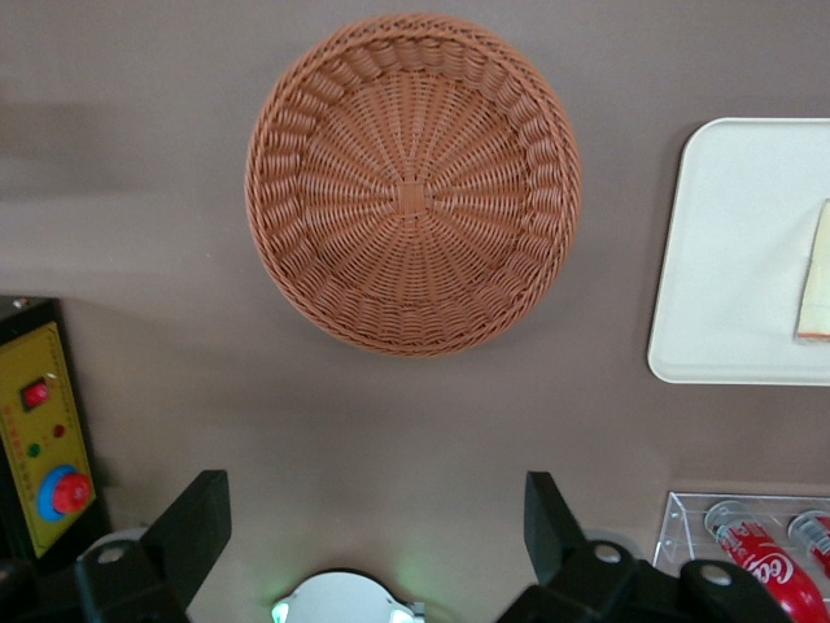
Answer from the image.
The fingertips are 0.369m off the tabletop.
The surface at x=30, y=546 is 0.119m above the tabletop.
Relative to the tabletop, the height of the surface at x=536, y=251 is 0.041m.
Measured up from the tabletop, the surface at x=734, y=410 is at 0.000m.
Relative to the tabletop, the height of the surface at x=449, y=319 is 0.028m.
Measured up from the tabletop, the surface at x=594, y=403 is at 0.000m.
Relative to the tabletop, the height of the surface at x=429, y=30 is 0.061m.
